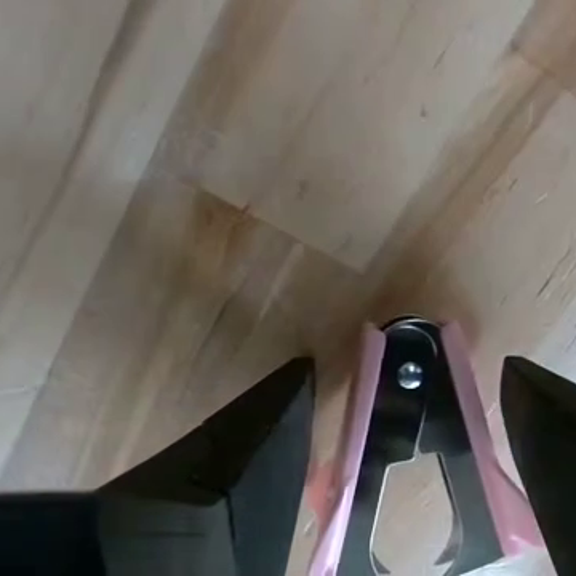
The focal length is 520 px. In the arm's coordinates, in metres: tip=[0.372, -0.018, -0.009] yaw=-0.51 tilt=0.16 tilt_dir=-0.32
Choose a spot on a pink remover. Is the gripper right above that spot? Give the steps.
Pink remover: at (407, 456)
Where the gripper would land: (416, 376)
Error right in the picture ≈ -0.004 m
Error up in the picture ≈ -0.013 m
Picture right, in the arm's axes = (cos(yaw), sin(yaw)) = (cos(-0.51), sin(-0.51)) = (0.873, -0.488)
Picture up, in the arm's axes = (-sin(yaw), cos(yaw)) = (0.488, 0.873)
Move = error right · picture right + error up · picture up = -0.004 · (0.873, -0.488) + (-0.013) · (0.488, 0.873) = (-0.010, -0.009) m
Target = tip + move = (0.372, -0.018) + (-0.010, -0.009) = (0.362, -0.027) m
Distance to move = √((-0.010)² + (-0.009)²) = 0.013 m
Lined up (within 0.02 m)? 0.013 < 0.02, so yes
